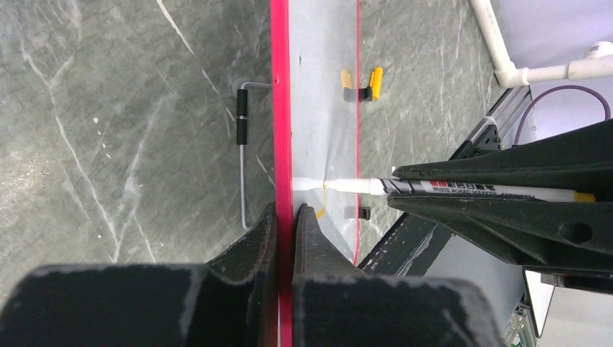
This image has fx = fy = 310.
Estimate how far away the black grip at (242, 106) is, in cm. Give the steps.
Real span ≈ 2.7 cm
Endpoints: (242, 89), (242, 116)
Span in the image = 116 - 89 = 27 px
Depth = focal length × real span / span in the image = 310 × 2.7 / 27 = 31.0 cm
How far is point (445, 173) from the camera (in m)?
0.154
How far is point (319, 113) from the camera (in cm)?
17.8
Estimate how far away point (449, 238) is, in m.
0.562
